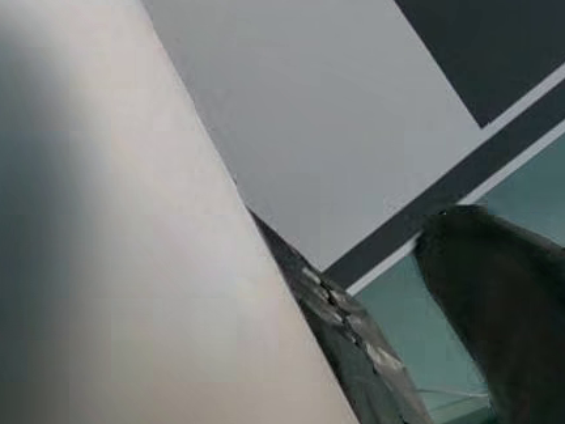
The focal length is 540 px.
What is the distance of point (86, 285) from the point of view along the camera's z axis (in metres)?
0.081

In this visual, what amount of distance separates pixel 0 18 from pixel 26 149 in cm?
3.0

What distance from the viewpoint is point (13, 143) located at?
0.087 m

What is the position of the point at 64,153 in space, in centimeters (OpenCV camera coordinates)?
(-3.8, -1.0, 8.9)

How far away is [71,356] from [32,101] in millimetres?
47

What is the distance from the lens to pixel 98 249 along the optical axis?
8.5cm

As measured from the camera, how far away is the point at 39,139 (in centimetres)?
8.9

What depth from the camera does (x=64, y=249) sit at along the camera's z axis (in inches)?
3.23

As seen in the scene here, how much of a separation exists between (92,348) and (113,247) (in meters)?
0.017

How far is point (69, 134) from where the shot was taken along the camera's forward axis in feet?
0.302

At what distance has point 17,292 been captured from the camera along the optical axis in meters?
0.075

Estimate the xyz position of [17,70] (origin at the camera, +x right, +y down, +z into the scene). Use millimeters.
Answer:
(-49, -26, 94)

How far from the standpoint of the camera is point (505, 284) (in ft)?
0.292

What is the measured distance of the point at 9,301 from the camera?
7.4cm

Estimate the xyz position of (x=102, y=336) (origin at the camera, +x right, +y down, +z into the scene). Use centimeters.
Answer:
(-2.7, 1.9, 7.9)
